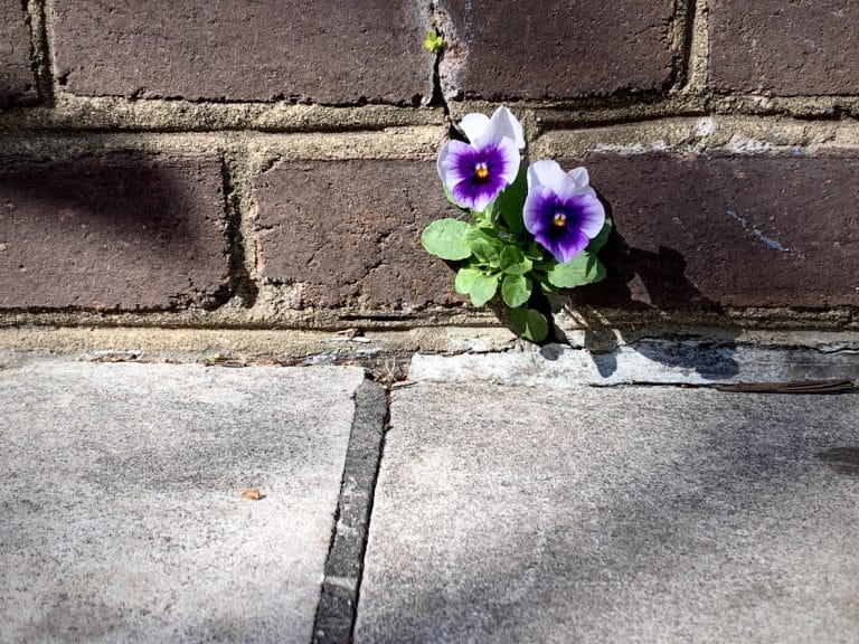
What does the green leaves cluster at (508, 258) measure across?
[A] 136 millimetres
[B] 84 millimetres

B

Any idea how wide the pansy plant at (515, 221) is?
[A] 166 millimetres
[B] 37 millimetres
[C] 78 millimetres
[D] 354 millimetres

C

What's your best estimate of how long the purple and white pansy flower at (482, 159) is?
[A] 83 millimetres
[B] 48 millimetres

B

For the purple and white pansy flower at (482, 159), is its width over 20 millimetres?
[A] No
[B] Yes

B

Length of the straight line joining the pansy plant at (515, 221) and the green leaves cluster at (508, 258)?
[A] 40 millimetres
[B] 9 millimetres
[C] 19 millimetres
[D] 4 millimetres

C

